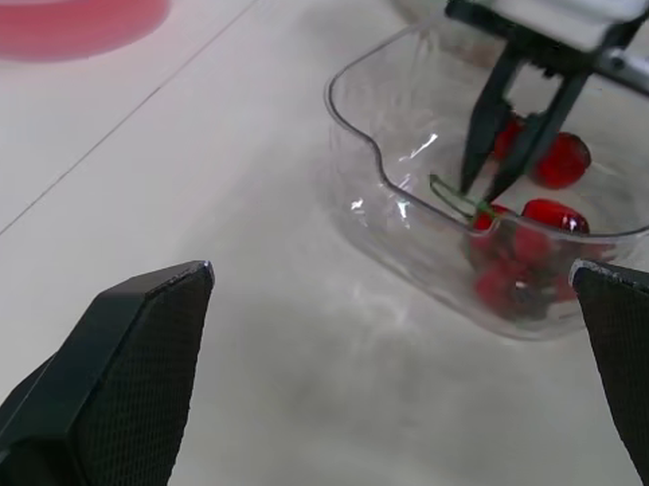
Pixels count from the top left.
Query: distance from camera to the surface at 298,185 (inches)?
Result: Looks like 11.8 inches.
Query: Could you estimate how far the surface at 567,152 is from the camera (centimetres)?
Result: About 28.6 centimetres from the camera.
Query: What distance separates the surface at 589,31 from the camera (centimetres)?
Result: Looks like 16.2 centimetres.
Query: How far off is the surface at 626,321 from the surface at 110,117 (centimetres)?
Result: About 34.3 centimetres, straight-line.
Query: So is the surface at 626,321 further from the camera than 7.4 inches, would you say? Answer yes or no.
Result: no
